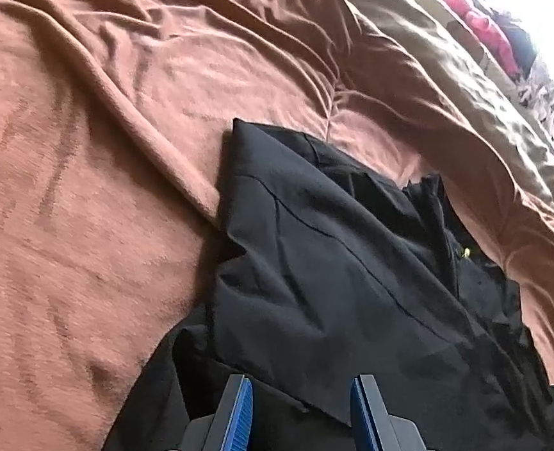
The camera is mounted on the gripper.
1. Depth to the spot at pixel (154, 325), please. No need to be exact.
18 cm
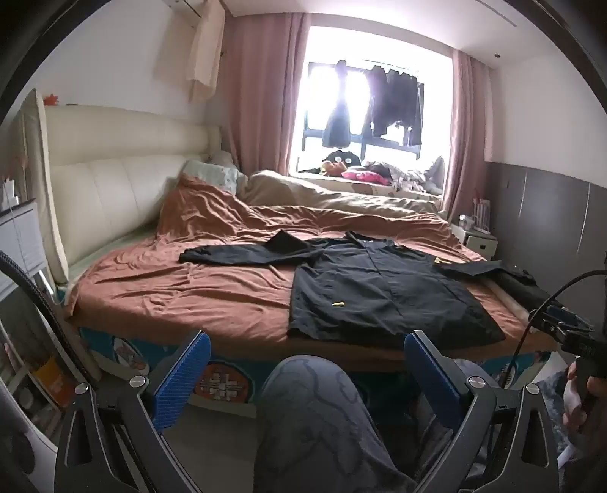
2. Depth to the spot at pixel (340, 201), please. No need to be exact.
144 cm
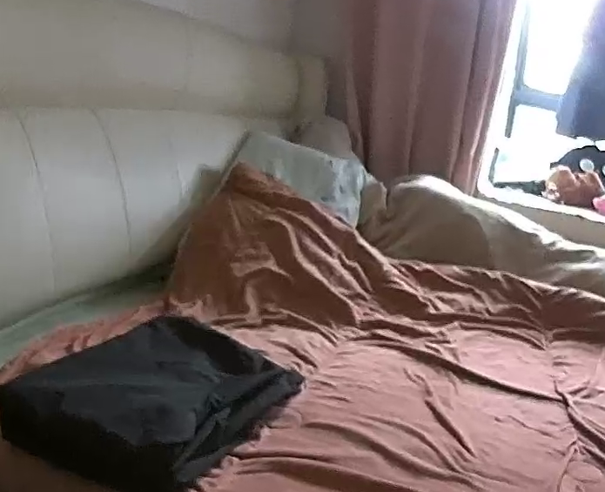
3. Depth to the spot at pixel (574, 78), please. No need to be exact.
204 cm
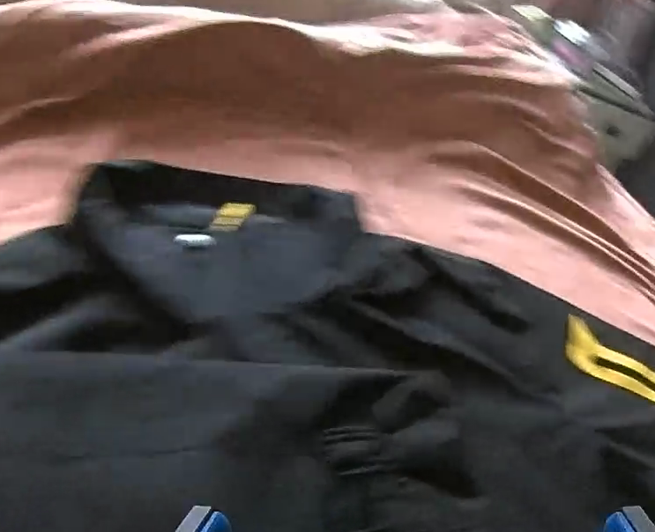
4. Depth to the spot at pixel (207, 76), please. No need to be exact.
51 cm
